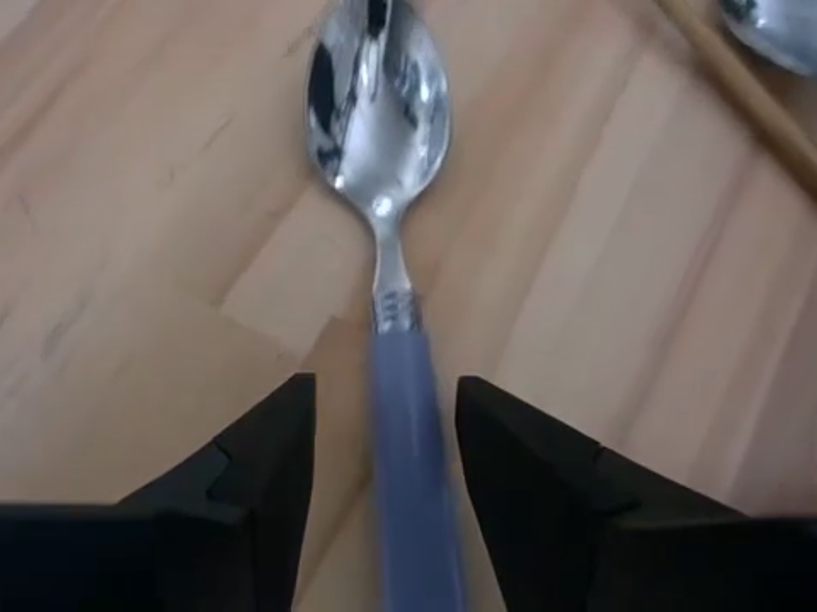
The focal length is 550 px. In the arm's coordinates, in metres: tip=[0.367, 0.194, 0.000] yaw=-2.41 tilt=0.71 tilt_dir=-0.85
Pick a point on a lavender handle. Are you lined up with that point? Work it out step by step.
Lavender handle: at (412, 451)
Where the gripper would land if lowered vertically: (396, 407)
Offset right in the picture ≈ 0.003 m
Offset up in the picture ≈ -0.008 m
Picture right, in the arm's axes = (cos(yaw), sin(yaw)) = (cos(-2.41), sin(-2.41)) = (-0.744, -0.668)
Picture up, in the arm's axes = (-sin(yaw), cos(yaw)) = (0.668, -0.744)
Move = offset right × picture right + offset up × picture up = 0.003 × (-0.744, -0.668) + (-0.008) × (0.668, -0.744) = (-0.008, 0.004) m
Target = tip + move = (0.367, 0.194) + (-0.008, 0.004) = (0.359, 0.198) m
Distance to move = √((-0.008)² + 0.004²) = 0.009 m
Lined up (within 0.02 m)? 0.009 < 0.02, so yes
